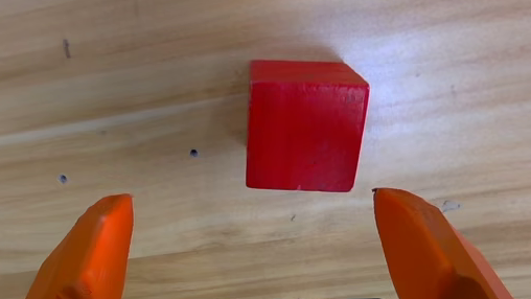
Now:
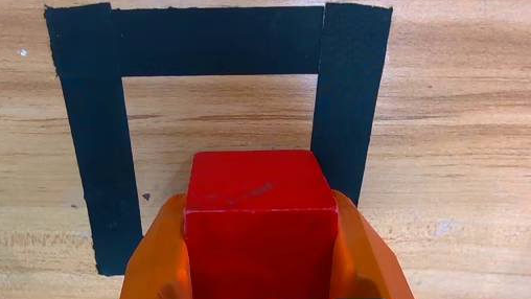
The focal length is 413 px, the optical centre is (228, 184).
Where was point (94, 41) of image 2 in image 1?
out of view
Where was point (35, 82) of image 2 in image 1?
out of view
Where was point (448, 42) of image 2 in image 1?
out of view
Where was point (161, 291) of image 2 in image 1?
on the gripper
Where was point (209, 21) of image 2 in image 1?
out of view
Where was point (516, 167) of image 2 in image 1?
out of view
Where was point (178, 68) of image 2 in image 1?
out of view
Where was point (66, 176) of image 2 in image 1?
out of view
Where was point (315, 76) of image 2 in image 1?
out of view
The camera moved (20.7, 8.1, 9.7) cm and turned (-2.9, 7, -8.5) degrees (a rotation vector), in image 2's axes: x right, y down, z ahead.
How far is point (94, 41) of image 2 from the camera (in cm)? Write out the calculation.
Match in image 1: out of view, so can't triangulate
Depth ~ 12.5 cm
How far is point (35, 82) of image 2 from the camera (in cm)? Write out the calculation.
Match in image 1: out of view, so can't triangulate
Depth ~ 13.2 cm
